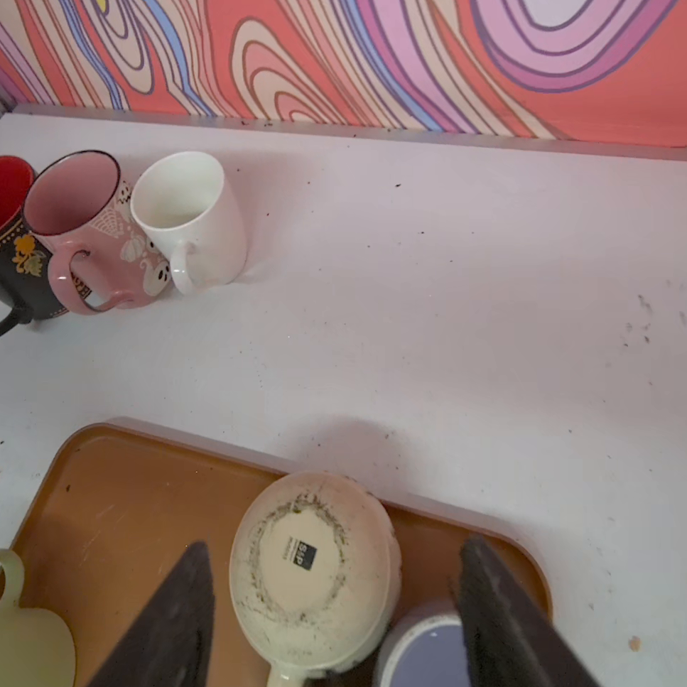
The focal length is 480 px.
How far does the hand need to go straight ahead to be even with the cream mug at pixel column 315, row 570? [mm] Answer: 105
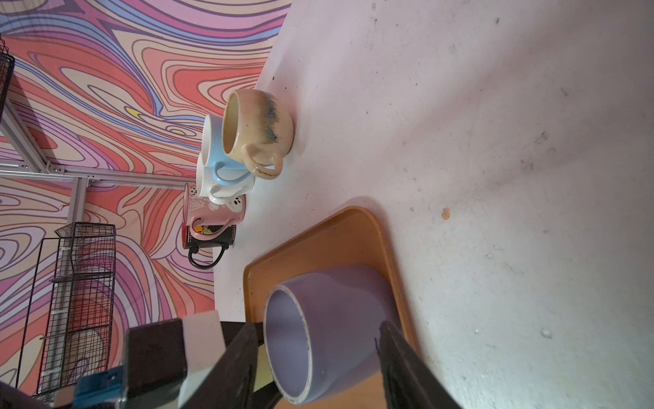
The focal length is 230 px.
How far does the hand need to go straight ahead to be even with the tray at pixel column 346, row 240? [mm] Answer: 143
